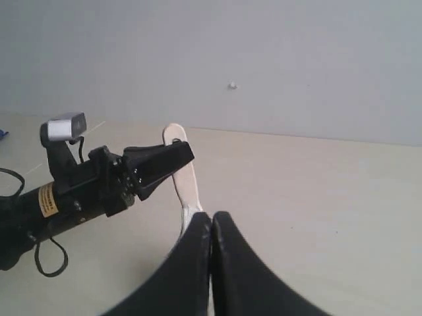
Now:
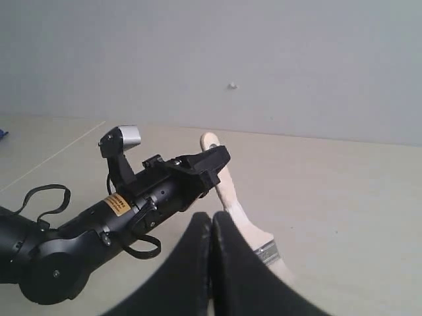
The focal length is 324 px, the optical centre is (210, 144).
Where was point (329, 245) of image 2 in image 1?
[328, 245]
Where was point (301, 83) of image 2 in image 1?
[301, 83]
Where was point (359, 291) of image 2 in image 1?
[357, 291]
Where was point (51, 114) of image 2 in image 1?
[51, 114]
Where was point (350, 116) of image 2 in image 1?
[349, 116]
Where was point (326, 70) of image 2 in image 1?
[326, 70]
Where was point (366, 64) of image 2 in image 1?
[365, 64]
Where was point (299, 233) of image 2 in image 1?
[297, 233]
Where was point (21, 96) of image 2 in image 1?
[21, 96]
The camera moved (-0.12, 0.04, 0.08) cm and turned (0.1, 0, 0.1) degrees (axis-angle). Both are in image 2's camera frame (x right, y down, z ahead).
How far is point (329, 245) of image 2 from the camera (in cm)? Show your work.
Same point in image 1: (328, 245)
Lens distortion: small
With the camera's turn undone = (328, 245) rotated by (-0.1, 0, -0.1) degrees = (328, 245)
Parallax in x = 328 - 329 = -1 px, too small to triangulate
Estimated depth ≈ 46.7 cm
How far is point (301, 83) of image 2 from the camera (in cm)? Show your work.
Same point in image 1: (301, 83)
Lens distortion: small
With the camera's turn undone = (301, 83) rotated by (-0.1, 0, -0.1) degrees = (301, 83)
Parallax in x = 301 - 301 = 0 px, too small to triangulate
Estimated depth ≈ 65.2 cm
